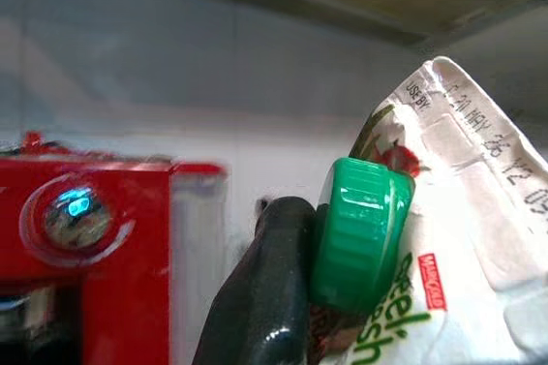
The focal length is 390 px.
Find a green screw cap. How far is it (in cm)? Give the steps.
Pixel: (359, 230)
Endpoints: (341, 309), (377, 164)
Size in pixels = √((377 - 341)² + (309 - 164)²) = 149 px
True size ≈ 2.6 cm
Distance = focal length × true size / size in pixels = 390 × 2.6 / 149 = 6.8 cm
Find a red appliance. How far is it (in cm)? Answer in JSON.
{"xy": [106, 259], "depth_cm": 32.9}
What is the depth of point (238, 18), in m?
0.671
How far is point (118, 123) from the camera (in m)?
0.558
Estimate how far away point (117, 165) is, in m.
0.342
